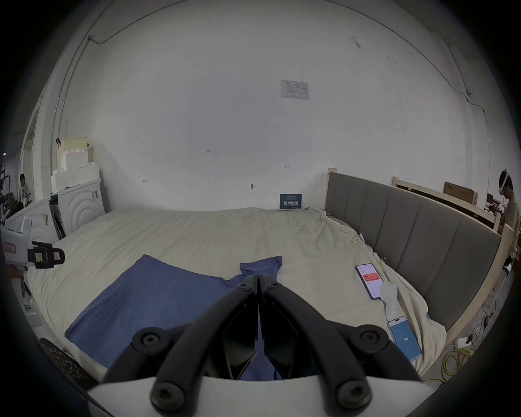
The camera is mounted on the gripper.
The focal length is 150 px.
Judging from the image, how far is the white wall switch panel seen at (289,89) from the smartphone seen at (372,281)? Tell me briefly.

About 131.0 centimeters, straight-line.

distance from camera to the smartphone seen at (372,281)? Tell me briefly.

About 40.0 centimeters.

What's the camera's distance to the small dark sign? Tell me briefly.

122.6 centimeters from the camera.

